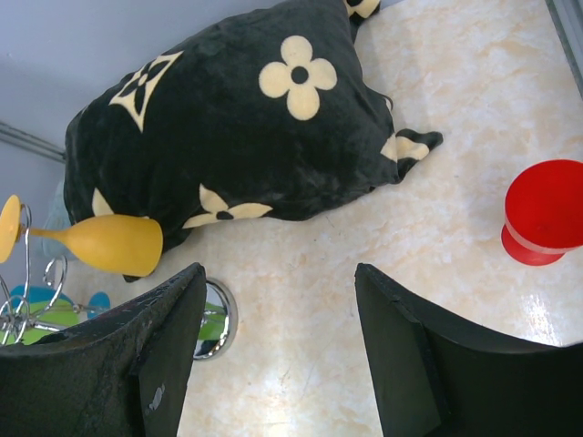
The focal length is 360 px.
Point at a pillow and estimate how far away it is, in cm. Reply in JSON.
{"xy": [253, 120], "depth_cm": 47.0}
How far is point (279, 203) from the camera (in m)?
0.555
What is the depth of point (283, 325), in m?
0.584
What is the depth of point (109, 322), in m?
0.084
